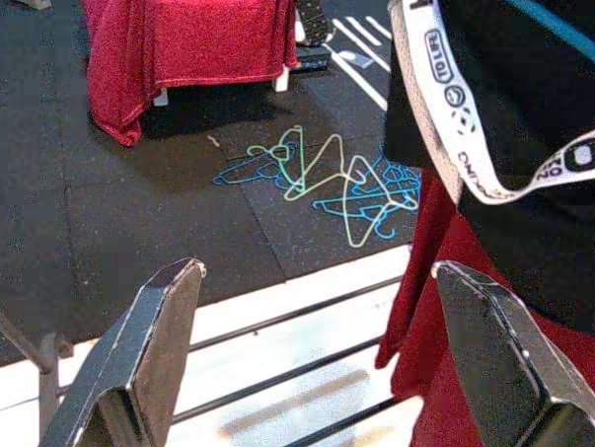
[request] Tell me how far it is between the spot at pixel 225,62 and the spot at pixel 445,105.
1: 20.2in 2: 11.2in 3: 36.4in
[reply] 3: 36.4in
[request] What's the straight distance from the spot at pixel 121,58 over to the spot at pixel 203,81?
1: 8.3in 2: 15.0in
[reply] 1: 8.3in
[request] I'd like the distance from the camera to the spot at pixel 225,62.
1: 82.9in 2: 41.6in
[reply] 2: 41.6in
